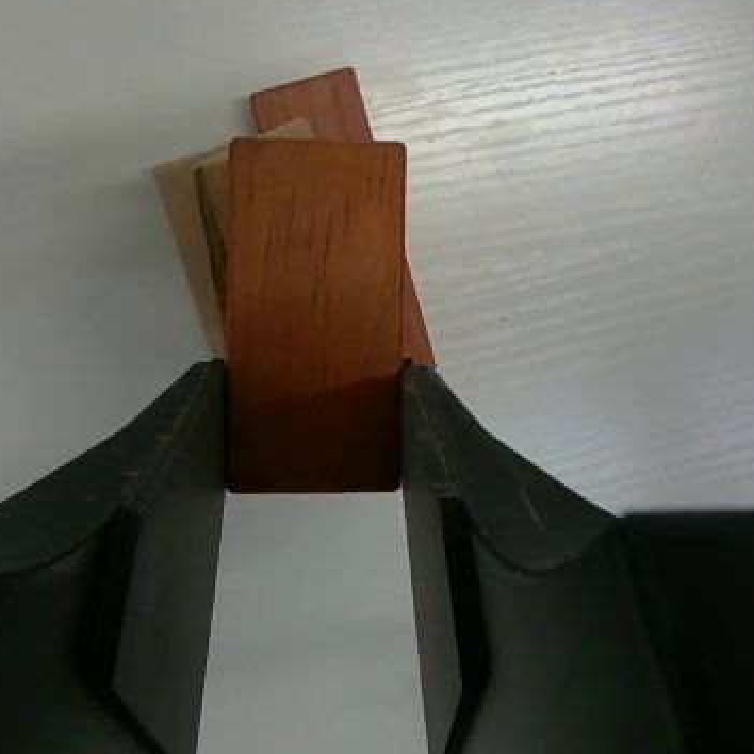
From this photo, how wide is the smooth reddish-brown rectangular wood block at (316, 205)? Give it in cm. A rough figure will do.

3 cm

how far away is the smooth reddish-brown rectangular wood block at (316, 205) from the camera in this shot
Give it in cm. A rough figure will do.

14 cm

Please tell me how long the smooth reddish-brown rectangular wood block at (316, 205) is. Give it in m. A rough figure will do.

0.06 m

